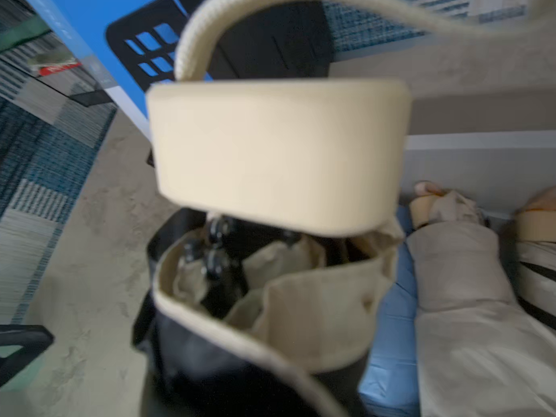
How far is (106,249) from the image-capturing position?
1.806 feet

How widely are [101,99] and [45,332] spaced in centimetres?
58.0

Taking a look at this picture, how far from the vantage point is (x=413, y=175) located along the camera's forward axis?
23.0cm

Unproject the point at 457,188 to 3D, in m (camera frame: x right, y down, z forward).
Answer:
(0.149, -0.017, 0.232)

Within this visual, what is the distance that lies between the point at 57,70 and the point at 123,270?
354mm

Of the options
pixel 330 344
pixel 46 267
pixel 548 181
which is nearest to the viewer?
pixel 330 344

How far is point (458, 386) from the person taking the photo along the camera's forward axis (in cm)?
17.1

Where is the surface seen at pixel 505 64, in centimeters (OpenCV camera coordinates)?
(27.7, -16.5, 33.5)

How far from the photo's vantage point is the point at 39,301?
0.594 m

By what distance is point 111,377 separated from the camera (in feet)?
1.435

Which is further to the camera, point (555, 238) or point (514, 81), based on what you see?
point (514, 81)

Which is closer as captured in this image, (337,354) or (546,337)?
(337,354)

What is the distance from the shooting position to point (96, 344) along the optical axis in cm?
47.6

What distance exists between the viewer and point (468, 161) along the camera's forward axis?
0.649ft

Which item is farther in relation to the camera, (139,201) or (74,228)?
(74,228)

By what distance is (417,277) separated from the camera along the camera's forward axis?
0.749 feet

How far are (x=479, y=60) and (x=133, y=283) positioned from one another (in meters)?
0.617

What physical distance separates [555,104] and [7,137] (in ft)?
3.176

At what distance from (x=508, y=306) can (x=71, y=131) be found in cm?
91.0

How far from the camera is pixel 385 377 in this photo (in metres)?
0.205

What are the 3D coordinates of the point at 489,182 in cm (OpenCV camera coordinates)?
(16.1, -1.9, 21.3)

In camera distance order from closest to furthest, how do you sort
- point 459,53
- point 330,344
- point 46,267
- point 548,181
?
1. point 330,344
2. point 548,181
3. point 459,53
4. point 46,267

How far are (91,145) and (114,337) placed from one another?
53.3 cm
